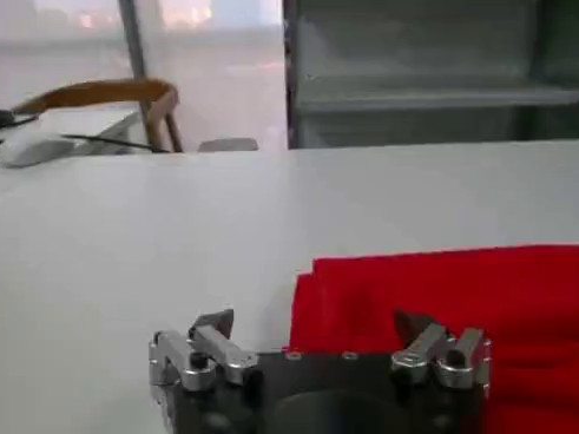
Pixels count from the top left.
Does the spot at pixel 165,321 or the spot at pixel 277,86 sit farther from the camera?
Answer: The spot at pixel 277,86.
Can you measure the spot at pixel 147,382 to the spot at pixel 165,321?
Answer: 5.1 centimetres.
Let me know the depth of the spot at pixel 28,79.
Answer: 181.2 centimetres.
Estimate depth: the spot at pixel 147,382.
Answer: 22.0 centimetres.
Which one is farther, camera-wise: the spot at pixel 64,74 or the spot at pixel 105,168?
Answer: The spot at pixel 64,74.
